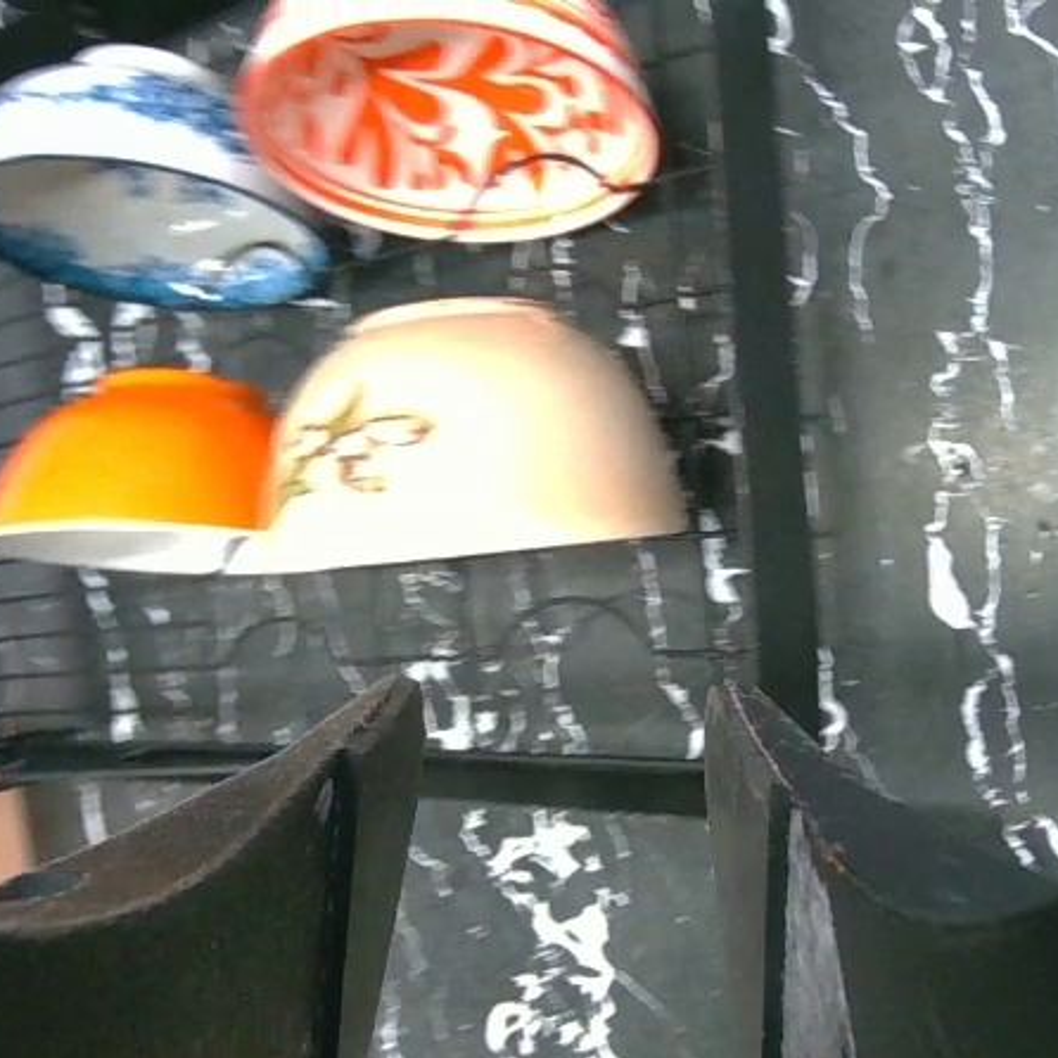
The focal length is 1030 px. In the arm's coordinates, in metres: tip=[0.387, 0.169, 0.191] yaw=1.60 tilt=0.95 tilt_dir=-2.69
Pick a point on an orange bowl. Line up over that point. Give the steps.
Orange bowl: at (131, 480)
Spot straight below the gripper: (879, 620)
Gap right in the image ≈ -0.184 m
Gap up in the image ≈ 0.042 m
Image right, in the arm's axes = (cos(yaw), sin(yaw)) = (cos(1.60), sin(1.60)) = (-0.029, 1.000)
Image up, in the arm's axes = (-sin(yaw), cos(yaw)) = (-1.000, -0.029)
Move = gap right * image right + gap up * image up = -0.184 * (-0.029, 1.000) + 0.042 * (-1.000, -0.029) = (-0.037, -0.185) m
Goal = tip + move = (0.387, 0.169) + (-0.037, -0.185) = (0.350, -0.016) m
Length of the move = sqrt((-0.037)^2 + (-0.185)^2) = 0.189 m
Lined up before the move (within 0.02 m)? 0.189 >= 0.02, so no
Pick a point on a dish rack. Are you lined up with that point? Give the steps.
Dish rack: at (34, 698)
Spot straight below the gripper: (879, 620)
Gap right in the image ≈ -0.412 m
Gap up in the image ≈ -0.049 m
Image right, in the arm's axes = (cos(yaw), sin(yaw)) = (cos(1.60), sin(1.60)) = (-0.029, 1.000)
Image up, in the arm's axes = (-sin(yaw), cos(yaw)) = (-1.000, -0.029)
Move = gap right * image right + gap up * image up = -0.412 * (-0.029, 1.000) + (-0.049) * (-1.000, -0.029) = (0.061, -0.411) m
Goal = tip + move = (0.387, 0.169) + (0.061, -0.411) = (0.448, -0.242) m
Length of the move = sqrt(0.061^2 + (-0.411)^2) = 0.416 m
Lined up (within 0.02 m)? 0.416 >= 0.02, so no
